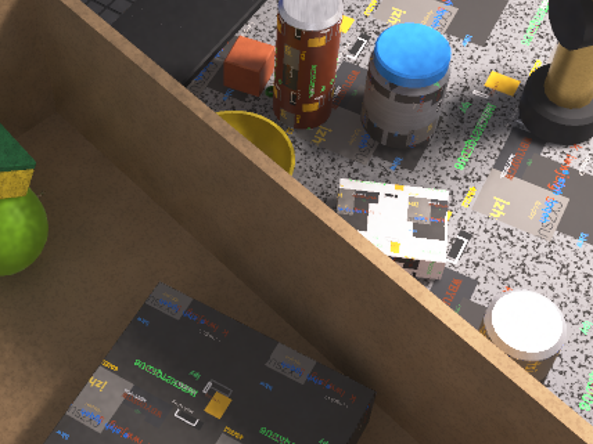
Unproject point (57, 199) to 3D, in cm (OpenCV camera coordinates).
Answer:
(-20.3, -1.9, 93.5)

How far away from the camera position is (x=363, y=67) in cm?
104.1

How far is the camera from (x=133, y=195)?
3.090ft

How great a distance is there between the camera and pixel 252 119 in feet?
3.15

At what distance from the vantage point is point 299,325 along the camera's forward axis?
86.5cm

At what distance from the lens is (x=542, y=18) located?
3.564 feet

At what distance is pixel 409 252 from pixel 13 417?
0.33 m

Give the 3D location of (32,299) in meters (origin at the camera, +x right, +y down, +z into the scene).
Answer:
(-0.211, 0.062, 0.880)

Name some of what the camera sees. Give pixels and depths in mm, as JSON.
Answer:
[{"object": "jar", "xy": [406, 85], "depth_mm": 917}, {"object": "cube", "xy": [248, 65], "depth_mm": 988}]

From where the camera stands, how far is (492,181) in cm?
97.3

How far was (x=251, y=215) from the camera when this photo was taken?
0.81 m

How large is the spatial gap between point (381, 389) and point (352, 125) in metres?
0.28

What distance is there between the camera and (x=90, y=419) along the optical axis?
30.28 inches
